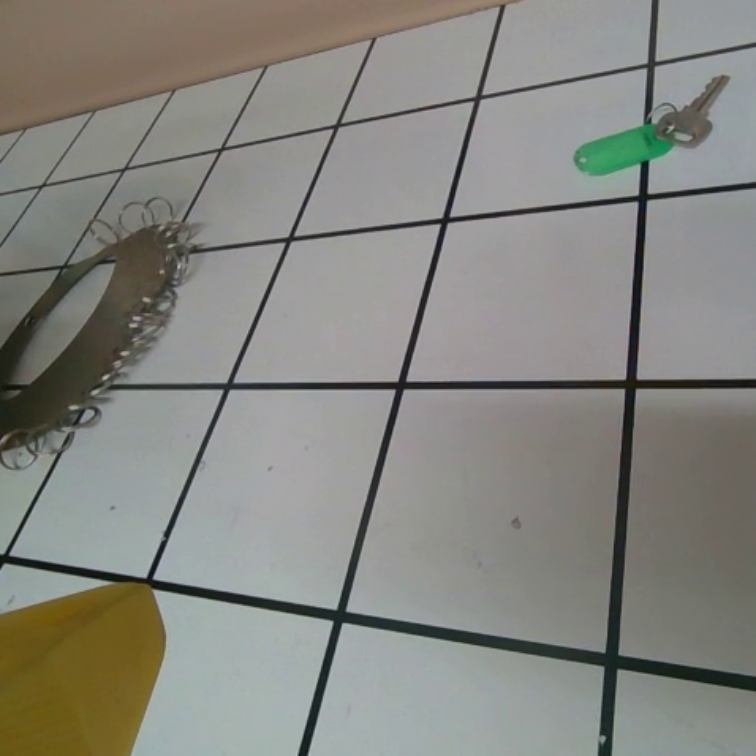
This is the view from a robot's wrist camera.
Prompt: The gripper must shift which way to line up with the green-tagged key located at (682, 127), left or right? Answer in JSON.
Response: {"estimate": "right"}

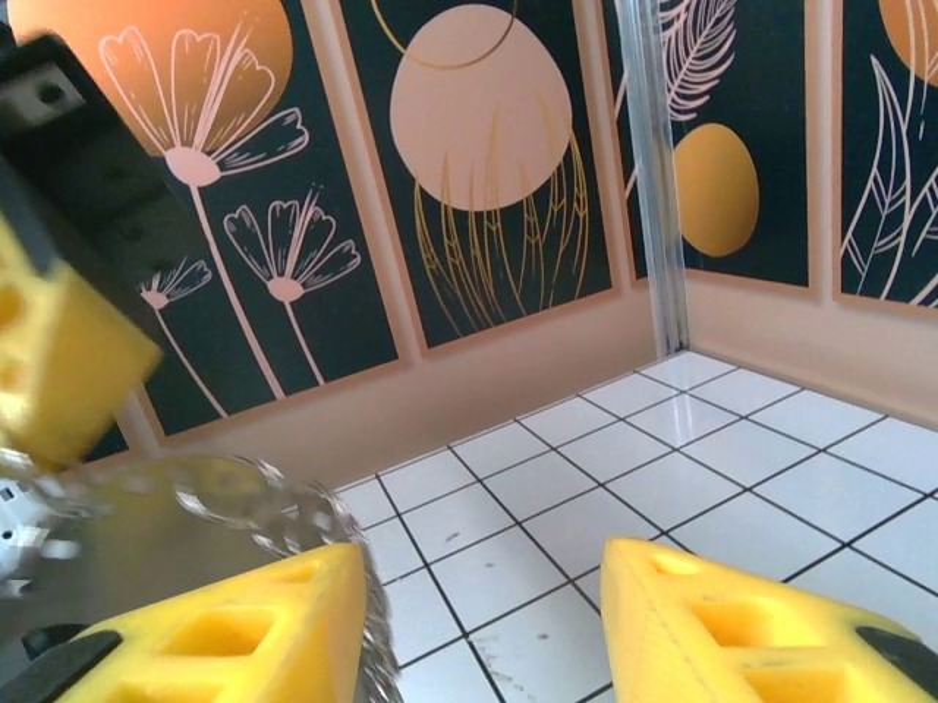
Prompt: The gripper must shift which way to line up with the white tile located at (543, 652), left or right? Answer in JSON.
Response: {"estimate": "right"}

